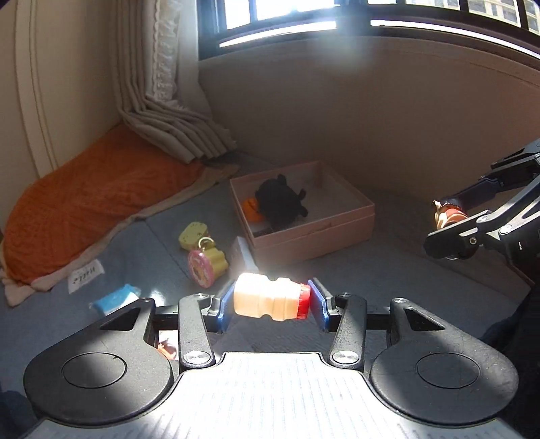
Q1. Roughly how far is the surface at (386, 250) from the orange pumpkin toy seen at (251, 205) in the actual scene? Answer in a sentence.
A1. From the surface at (386, 250) to the orange pumpkin toy seen at (251, 205) it is 25 cm.

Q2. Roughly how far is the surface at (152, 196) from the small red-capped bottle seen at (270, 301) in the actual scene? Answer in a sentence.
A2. From the surface at (152, 196) to the small red-capped bottle seen at (270, 301) it is 52 cm.

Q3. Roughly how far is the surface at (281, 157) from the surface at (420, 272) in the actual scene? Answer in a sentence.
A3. From the surface at (281, 157) to the surface at (420, 272) it is 45 cm.

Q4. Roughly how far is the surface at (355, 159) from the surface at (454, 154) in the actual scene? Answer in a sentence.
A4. From the surface at (355, 159) to the surface at (454, 154) it is 21 cm.

